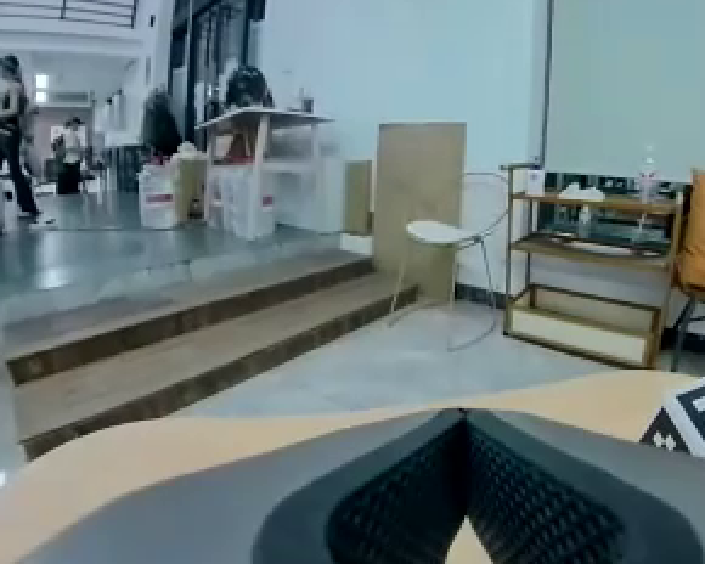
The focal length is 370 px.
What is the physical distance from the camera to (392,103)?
2.00 m

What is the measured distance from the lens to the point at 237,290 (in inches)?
66.18

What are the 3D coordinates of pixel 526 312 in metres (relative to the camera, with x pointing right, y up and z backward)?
(0.720, -0.144, -1.435)

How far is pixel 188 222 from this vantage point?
9.104ft

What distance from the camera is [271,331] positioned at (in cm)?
150.2

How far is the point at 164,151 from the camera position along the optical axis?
183.40 inches

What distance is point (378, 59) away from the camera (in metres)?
2.01

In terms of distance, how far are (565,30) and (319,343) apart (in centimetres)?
191.3

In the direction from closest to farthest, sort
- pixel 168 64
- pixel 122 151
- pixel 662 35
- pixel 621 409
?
1. pixel 621 409
2. pixel 662 35
3. pixel 168 64
4. pixel 122 151

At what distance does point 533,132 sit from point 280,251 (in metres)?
1.50

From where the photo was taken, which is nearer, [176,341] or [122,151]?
[176,341]

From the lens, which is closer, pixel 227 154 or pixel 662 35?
pixel 662 35

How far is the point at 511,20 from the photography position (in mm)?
1385

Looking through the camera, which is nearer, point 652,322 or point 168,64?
point 652,322

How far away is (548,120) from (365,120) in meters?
1.11

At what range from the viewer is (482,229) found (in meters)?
1.77

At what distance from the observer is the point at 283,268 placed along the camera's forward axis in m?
1.96

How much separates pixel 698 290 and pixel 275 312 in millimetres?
1685

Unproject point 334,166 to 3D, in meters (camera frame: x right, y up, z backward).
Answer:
(-0.137, 0.739, -2.348)

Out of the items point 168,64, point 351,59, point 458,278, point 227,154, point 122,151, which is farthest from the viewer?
point 122,151

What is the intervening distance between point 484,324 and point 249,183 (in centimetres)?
150.9

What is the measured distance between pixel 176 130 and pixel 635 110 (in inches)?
204.78

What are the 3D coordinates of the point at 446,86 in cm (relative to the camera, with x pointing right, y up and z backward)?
(45.5, 103.9, -173.4)
